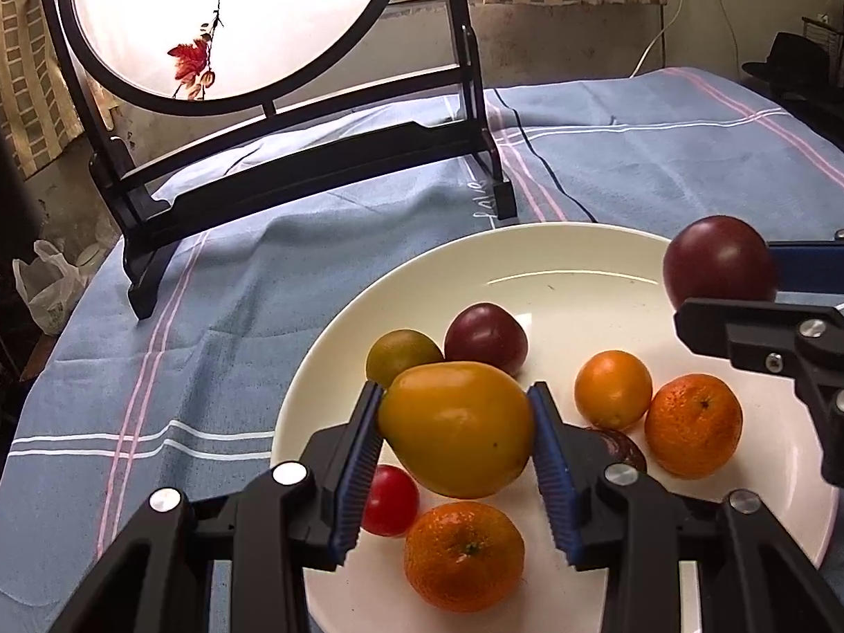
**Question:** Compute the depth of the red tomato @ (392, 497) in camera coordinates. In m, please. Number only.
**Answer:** 0.151

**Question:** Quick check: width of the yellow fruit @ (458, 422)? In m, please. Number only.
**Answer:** 0.035

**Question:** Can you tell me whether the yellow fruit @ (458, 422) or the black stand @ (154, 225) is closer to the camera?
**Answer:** yellow fruit

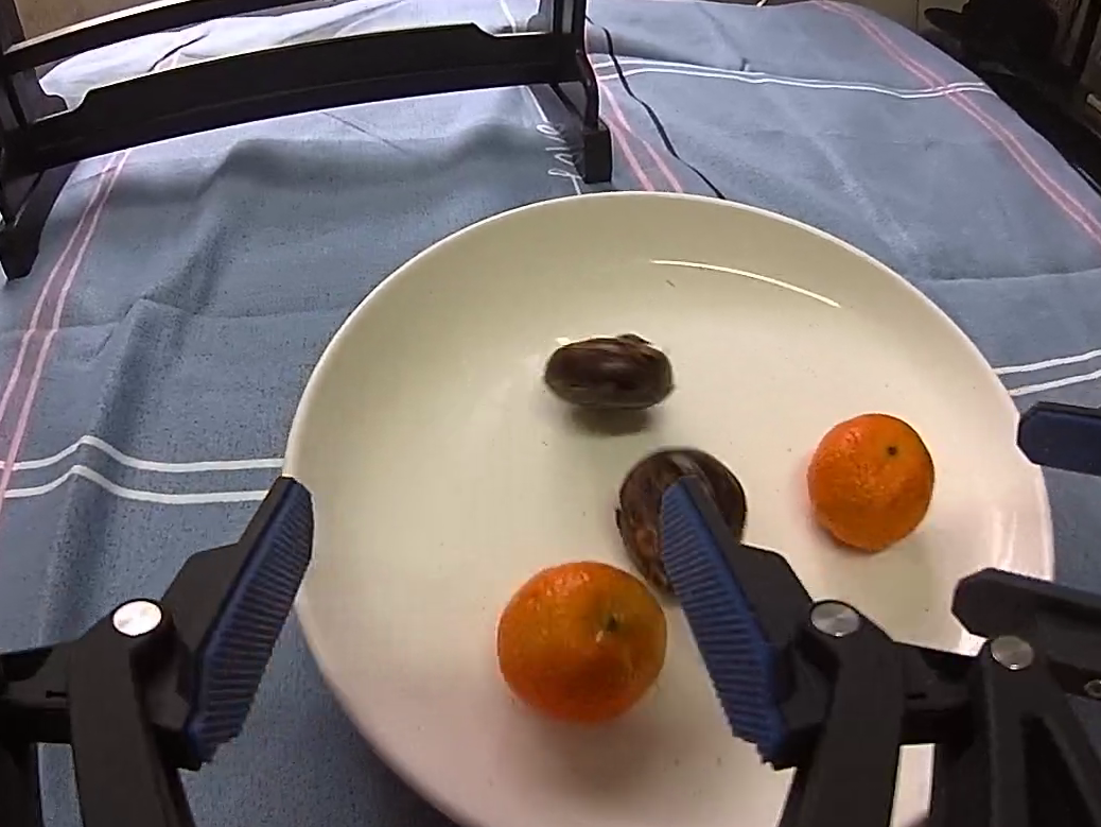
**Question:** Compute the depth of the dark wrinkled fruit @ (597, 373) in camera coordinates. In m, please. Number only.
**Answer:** 0.209

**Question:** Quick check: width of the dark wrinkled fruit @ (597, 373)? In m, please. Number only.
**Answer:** 0.023

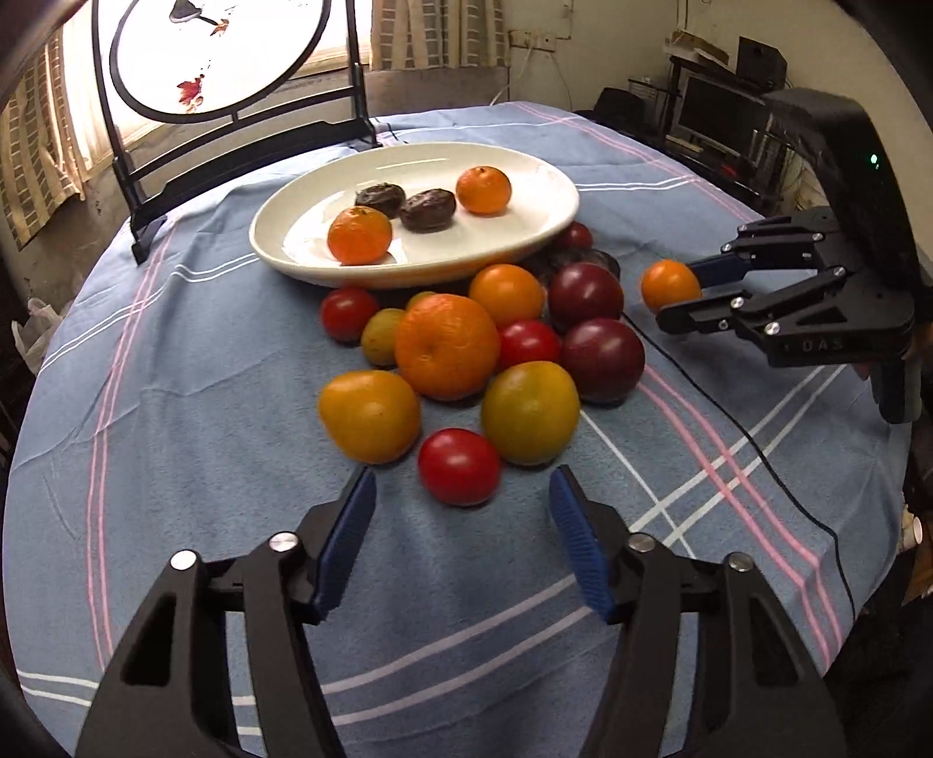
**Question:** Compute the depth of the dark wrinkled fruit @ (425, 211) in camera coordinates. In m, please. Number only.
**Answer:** 0.229

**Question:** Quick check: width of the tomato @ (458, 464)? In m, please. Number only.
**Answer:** 0.029

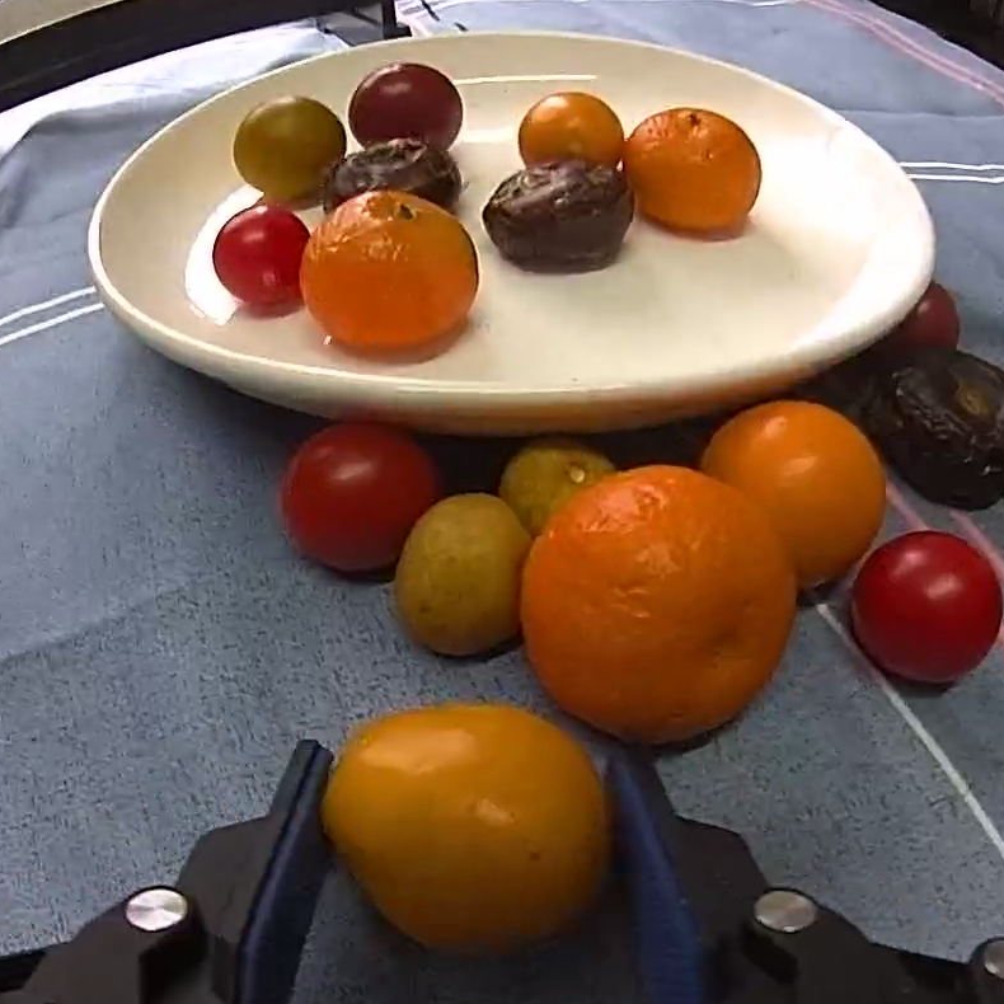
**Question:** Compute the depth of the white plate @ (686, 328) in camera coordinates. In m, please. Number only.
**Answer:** 0.193

